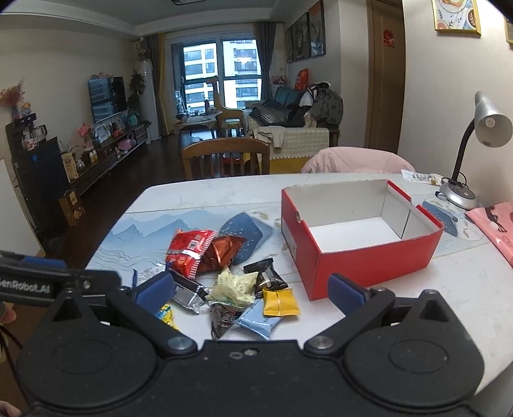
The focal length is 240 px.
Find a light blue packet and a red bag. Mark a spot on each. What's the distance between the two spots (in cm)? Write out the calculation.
Light blue packet: at (253, 319), depth ~ 32.7 cm
Red bag: at (188, 246), depth ~ 42.1 cm
Difference in the image plane ~ 15.2 cm
Depth difference = 42.1 - 32.7 = 9.4 cm
Distance = sqrt(difference in the image plane**2 + depth difference**2) = sqrt(15.2**2 + 9.4**2) = 17.9 cm
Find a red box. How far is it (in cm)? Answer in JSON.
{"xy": [362, 230], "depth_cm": 52.2}
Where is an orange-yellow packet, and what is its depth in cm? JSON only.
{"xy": [280, 303], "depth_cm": 34.5}
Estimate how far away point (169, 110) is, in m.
4.422
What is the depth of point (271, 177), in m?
0.793
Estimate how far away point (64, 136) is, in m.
2.182
